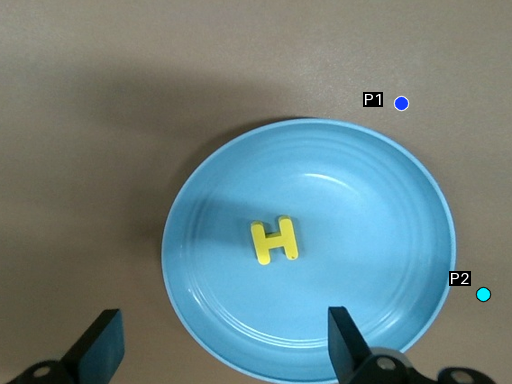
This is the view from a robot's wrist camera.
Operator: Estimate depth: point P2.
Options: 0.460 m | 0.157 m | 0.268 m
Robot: 0.268 m
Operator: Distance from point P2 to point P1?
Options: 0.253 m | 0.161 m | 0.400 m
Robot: 0.161 m
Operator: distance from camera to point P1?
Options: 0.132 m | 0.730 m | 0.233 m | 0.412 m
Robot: 0.233 m
